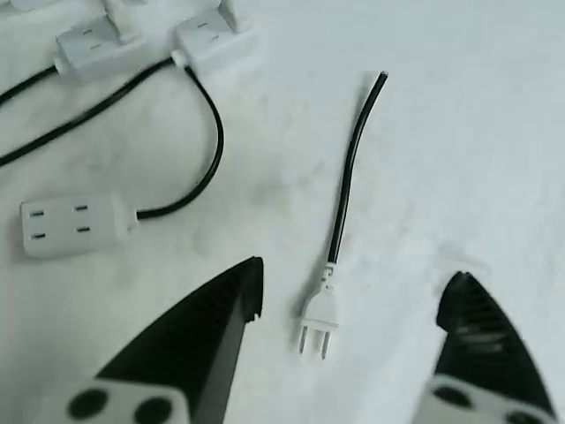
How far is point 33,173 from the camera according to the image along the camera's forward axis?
23.4 centimetres

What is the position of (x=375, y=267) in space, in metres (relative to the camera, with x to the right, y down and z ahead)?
(0.058, 0.036, 0.236)

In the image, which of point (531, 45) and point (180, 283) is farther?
point (531, 45)

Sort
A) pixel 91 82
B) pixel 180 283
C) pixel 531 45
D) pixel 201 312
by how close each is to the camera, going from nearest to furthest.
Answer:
pixel 201 312 < pixel 180 283 < pixel 91 82 < pixel 531 45

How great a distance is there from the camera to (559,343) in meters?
0.234

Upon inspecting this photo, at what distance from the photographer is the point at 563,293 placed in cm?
24.1

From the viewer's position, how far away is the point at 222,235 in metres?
0.233

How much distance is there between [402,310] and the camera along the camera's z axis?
23.1 cm

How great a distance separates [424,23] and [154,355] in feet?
0.923

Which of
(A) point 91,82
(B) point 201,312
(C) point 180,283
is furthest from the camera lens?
(A) point 91,82

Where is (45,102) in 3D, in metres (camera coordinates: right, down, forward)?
(-0.142, -0.064, 0.246)

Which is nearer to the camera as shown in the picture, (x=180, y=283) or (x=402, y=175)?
(x=180, y=283)

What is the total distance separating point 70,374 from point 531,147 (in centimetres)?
30.5

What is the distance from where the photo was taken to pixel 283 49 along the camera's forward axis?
0.266 meters

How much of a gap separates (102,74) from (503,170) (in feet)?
0.849

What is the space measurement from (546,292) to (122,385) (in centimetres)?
25.2

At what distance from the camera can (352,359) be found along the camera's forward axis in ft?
0.729

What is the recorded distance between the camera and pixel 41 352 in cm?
21.0

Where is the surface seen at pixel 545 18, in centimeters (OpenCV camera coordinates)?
(19.4, -13.7, 29.0)

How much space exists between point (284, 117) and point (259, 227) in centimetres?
7.3

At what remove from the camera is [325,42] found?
0.886ft

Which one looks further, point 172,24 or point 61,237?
point 172,24

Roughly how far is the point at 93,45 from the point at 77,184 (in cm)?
8.1
